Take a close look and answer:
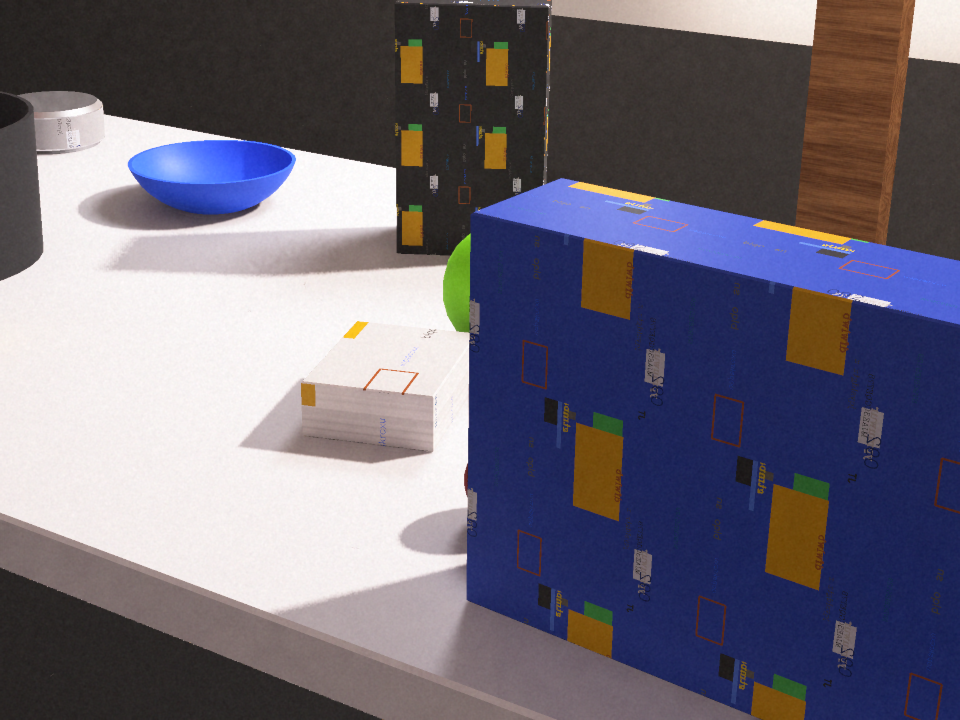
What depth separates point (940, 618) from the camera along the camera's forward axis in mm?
493

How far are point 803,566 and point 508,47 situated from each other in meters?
0.53

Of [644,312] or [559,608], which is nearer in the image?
[644,312]

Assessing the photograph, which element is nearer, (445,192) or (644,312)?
(644,312)

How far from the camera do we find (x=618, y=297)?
53.0 cm

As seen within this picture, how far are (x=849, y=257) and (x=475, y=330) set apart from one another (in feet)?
0.46

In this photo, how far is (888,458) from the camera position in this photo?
1.596 feet

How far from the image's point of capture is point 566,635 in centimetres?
59.4

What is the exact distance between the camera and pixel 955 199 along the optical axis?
11.643ft

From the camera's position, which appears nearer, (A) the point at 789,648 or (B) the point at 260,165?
(A) the point at 789,648

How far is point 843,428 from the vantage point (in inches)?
19.40

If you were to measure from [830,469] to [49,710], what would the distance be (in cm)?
136.2

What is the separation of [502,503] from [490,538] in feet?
0.06

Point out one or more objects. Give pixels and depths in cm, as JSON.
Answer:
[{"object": "bowl", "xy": [212, 169], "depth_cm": 116.3}]

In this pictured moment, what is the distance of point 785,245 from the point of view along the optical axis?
1.729ft

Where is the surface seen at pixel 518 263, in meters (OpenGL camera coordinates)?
(0.014, 0.035, -0.552)

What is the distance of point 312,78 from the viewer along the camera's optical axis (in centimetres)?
465.5

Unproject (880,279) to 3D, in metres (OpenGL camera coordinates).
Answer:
(0.130, 0.026, -0.496)
